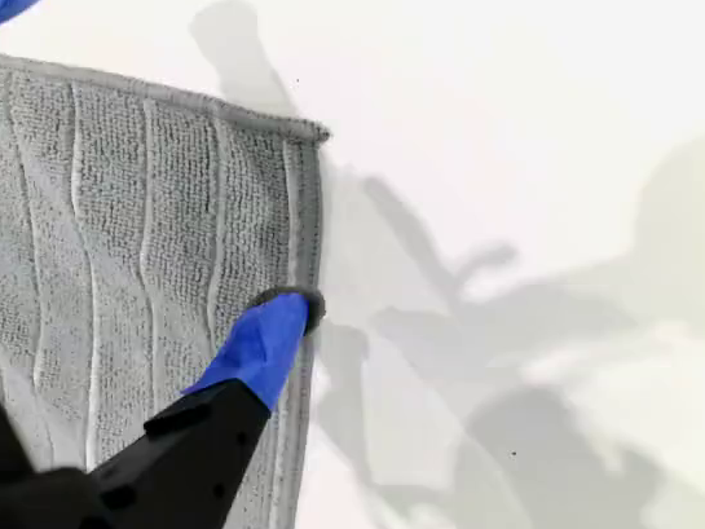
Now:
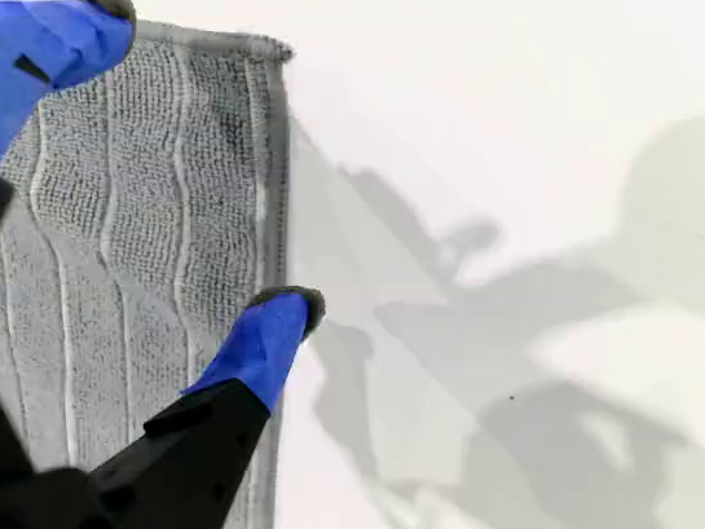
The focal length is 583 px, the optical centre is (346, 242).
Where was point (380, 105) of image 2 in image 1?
[413, 166]
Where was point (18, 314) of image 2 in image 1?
[51, 325]
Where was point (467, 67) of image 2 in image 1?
[500, 140]
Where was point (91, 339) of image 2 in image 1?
[118, 355]
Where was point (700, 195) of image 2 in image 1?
out of view
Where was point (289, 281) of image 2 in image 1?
hidden
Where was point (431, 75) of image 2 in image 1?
[464, 144]
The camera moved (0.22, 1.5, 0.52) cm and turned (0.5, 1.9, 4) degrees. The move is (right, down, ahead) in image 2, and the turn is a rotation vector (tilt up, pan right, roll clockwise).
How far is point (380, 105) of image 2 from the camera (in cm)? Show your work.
Match in image 1: (413, 166)
Lens distortion: small
Without the rotation = (413, 166) rotated by (-0.5, -1.9, -4) degrees = (388, 168)
Disparity in y = 168 - 105 = 63 px
Pixels from centre = 168 - 242 = -74 px
Depth = (focal length * move down - pixels from centre * move ahead) / disparity = (583 * 1.5 - (-74) * 0.52) / 63 = (874.5 - (-38.48)) / 63 = 912.98 / 63 = 14.5 cm
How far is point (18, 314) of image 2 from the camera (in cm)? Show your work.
Match in image 1: (51, 325)
Lens distortion: small
Without the rotation = (51, 325) rotated by (-0.5, -1.9, -4) degrees = (33, 353)
Disparity in y = 353 - 314 = 39 px
Pixels from centre = 353 - 242 = 111 px
Depth = (focal length * move down - pixels from centre * move ahead) / disparity = (583 * 1.5 - 111 * 0.52) / 39 = (874.5 - 57.72) / 39 = 816.78 / 39 = 20.9 cm
